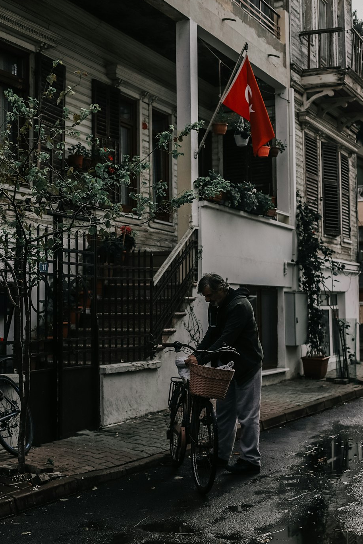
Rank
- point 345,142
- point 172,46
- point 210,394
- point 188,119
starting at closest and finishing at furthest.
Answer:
point 210,394, point 188,119, point 172,46, point 345,142

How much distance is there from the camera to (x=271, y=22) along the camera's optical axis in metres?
16.3

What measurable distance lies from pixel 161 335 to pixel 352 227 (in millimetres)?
12085

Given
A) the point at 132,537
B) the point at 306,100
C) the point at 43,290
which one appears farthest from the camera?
the point at 306,100

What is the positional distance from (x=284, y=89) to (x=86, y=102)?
5508mm

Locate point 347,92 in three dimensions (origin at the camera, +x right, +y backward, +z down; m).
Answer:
(4.09, -17.20, -4.44)

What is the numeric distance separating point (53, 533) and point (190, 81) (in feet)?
28.7

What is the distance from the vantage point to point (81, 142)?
40.3ft

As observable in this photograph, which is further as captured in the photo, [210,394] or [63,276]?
[63,276]

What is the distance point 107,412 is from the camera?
29.7ft

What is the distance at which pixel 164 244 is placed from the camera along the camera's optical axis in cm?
1458

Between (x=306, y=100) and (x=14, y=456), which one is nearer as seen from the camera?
(x=14, y=456)

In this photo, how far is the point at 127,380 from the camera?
948 cm

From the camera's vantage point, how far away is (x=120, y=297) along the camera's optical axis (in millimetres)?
9361

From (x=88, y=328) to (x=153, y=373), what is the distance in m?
1.37

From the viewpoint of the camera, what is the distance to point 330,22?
19980mm

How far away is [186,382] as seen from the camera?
678cm

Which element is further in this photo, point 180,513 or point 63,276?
point 63,276

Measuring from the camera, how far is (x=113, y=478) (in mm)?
6866

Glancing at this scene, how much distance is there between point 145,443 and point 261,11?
10861 millimetres

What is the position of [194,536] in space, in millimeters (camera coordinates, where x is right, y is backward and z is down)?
(90, -4913, 1851)

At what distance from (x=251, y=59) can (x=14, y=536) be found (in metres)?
11.6

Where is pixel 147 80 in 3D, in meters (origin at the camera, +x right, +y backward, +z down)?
(-0.70, -14.44, -3.98)
